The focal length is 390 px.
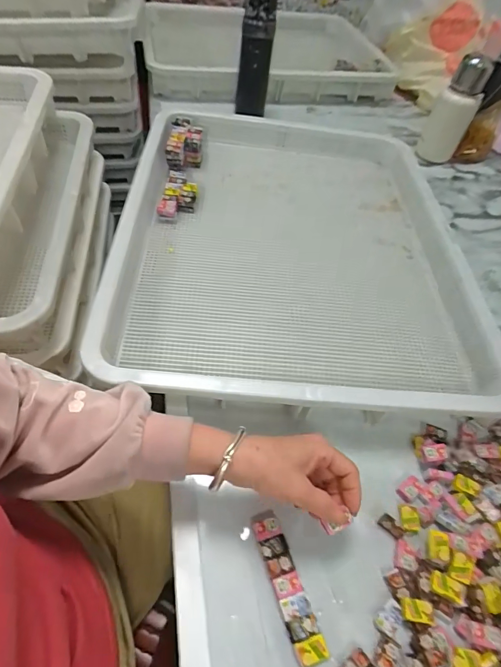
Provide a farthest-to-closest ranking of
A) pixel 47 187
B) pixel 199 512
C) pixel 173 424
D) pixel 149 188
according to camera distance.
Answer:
1. pixel 149 188
2. pixel 47 187
3. pixel 199 512
4. pixel 173 424

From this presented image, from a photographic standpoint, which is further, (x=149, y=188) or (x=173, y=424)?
(x=149, y=188)

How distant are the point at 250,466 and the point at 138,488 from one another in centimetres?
19.6

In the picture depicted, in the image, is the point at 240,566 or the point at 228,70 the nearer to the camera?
the point at 240,566

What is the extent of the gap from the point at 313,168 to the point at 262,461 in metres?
0.684

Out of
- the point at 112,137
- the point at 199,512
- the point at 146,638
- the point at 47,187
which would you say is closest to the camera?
the point at 199,512

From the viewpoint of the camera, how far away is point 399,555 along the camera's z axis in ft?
1.232

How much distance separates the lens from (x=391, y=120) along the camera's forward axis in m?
1.037

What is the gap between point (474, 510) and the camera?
1.333 ft

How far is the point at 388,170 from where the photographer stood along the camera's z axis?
0.829 meters

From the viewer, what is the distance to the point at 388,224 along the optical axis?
2.283 feet

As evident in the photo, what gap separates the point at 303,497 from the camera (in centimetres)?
31.7

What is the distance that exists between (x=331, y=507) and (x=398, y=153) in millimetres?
719

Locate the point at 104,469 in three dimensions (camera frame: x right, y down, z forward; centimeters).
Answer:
(-11.2, 10.4, 28.9)

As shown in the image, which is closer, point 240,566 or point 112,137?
point 240,566

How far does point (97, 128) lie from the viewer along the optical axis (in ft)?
2.924

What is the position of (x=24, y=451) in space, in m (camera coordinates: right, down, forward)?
(-0.172, 0.090, 0.284)

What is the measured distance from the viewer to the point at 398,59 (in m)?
1.127

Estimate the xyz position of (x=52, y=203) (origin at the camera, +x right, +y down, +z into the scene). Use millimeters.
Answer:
(-272, -177, 538)

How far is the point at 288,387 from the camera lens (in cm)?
40.2

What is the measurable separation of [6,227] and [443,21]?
3.695 feet

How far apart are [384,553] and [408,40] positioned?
123.4cm

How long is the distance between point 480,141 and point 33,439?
3.451 feet
